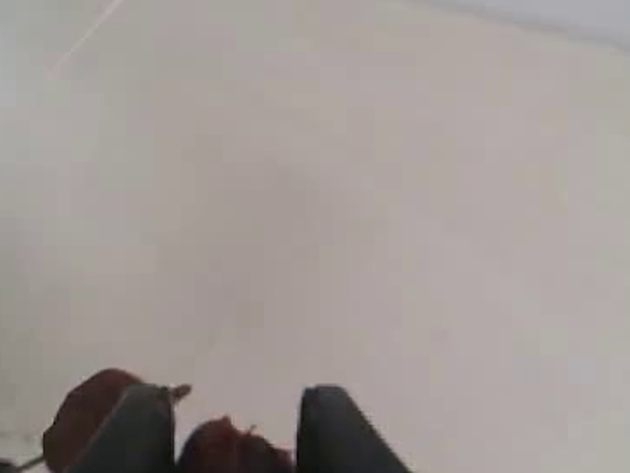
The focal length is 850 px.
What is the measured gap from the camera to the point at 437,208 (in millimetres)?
420

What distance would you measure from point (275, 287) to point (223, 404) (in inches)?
2.62

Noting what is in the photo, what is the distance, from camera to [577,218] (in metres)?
0.380

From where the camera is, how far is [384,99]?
494 mm

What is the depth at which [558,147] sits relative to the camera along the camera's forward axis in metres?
0.410

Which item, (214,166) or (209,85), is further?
(209,85)

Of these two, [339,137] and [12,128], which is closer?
[339,137]

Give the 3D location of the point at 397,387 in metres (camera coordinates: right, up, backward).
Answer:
(0.034, -0.064, -0.366)

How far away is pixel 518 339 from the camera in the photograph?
35.5cm

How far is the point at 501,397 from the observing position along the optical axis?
0.342 meters

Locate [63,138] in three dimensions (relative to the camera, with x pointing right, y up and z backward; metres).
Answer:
(-0.207, 0.080, -0.682)

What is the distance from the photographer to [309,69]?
0.549 m

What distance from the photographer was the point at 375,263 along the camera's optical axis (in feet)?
1.360

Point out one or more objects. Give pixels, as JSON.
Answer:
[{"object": "threaded date", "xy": [92, 418]}]

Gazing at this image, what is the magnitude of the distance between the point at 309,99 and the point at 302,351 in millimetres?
188

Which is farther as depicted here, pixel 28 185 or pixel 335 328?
pixel 28 185

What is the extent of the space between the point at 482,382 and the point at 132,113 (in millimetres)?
390

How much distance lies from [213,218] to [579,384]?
24.3 cm
